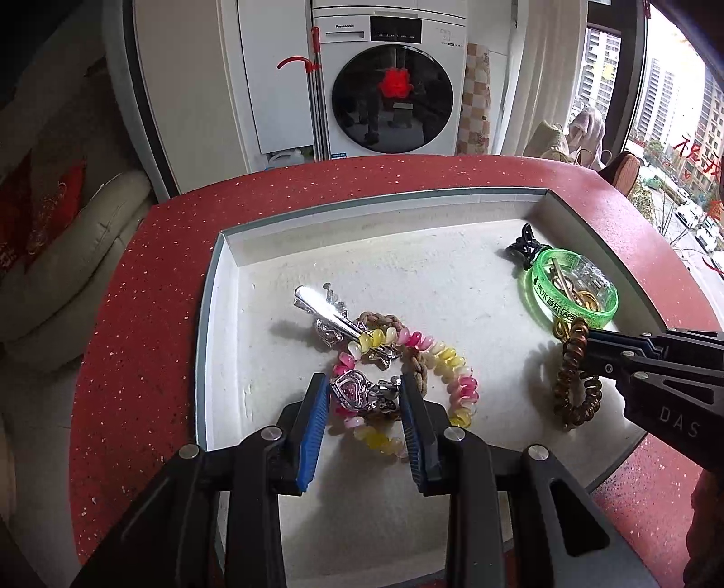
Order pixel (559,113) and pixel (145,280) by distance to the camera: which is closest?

pixel (145,280)

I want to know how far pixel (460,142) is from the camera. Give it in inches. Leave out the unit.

43.9

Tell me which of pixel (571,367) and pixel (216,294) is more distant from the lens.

pixel (216,294)

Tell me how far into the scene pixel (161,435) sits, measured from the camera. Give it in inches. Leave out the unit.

4.8

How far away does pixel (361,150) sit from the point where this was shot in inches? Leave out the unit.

40.6

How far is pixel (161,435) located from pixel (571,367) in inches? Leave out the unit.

9.4

